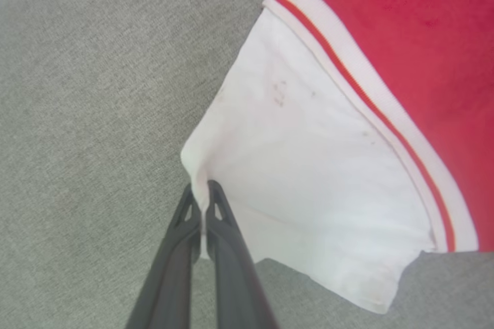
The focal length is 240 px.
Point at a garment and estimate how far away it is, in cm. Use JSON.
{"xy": [348, 194], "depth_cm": 12.4}
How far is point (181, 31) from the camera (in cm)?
13.9
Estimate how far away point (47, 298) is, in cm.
14.9
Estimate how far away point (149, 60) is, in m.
0.141
